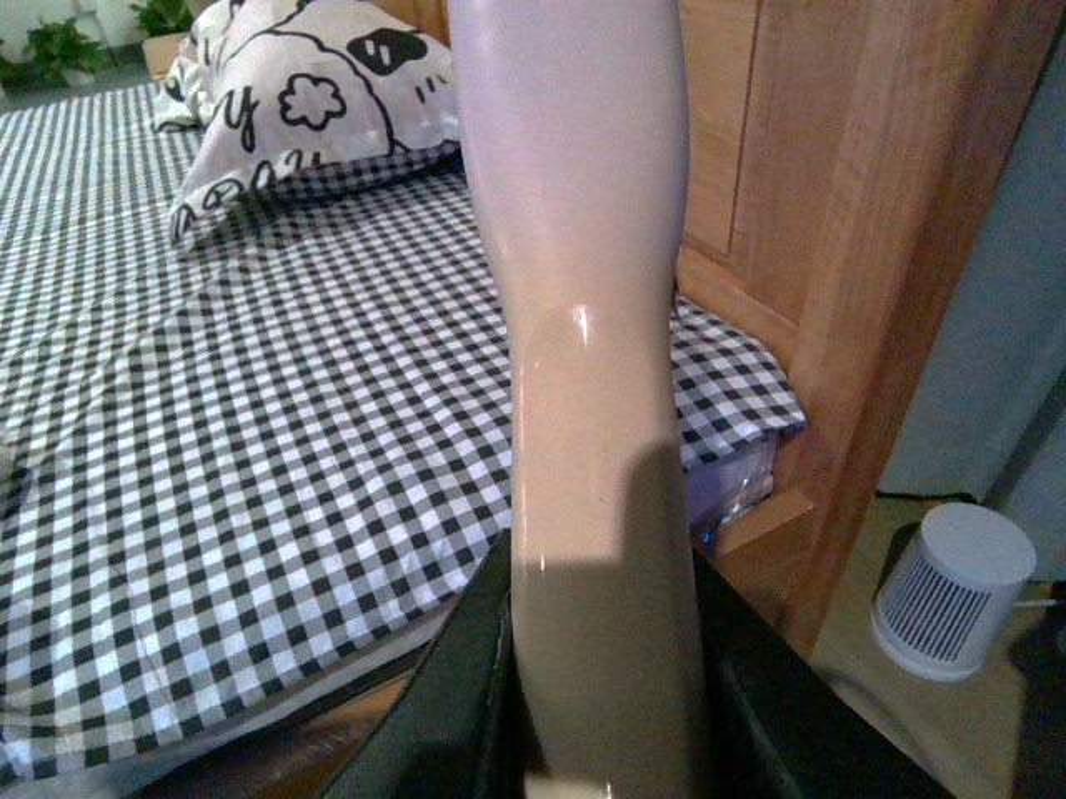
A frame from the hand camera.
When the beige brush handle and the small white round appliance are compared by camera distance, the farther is the small white round appliance.
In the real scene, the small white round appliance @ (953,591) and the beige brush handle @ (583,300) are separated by 0.847 metres, point to point.
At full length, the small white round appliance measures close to 0.229 metres.
